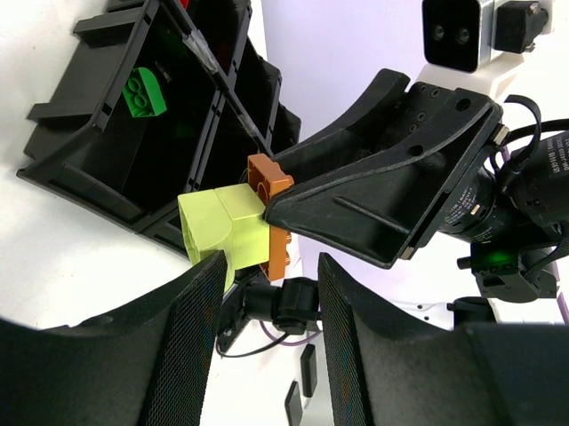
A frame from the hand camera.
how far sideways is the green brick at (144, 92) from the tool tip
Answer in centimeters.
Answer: left 13.6 cm
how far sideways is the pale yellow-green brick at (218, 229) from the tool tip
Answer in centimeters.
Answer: left 2.4 cm
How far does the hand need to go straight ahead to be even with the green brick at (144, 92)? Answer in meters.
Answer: 0.231 m
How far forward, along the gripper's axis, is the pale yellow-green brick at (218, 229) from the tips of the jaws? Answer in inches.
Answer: 0.6 in
